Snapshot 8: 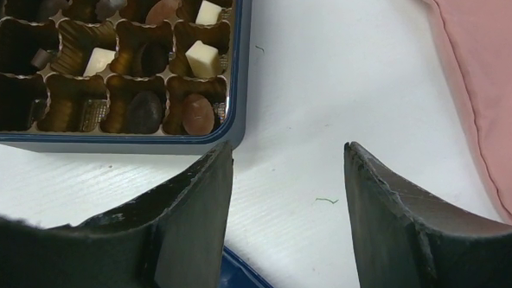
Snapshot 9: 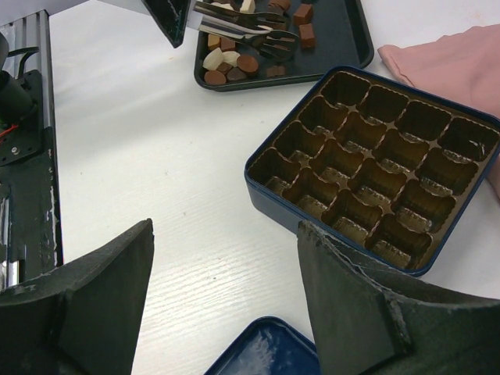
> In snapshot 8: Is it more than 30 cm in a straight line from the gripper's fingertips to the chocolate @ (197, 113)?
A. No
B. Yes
A.
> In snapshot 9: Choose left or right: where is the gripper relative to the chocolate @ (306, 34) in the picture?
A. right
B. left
B.
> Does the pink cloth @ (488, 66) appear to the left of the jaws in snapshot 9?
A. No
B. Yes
A.
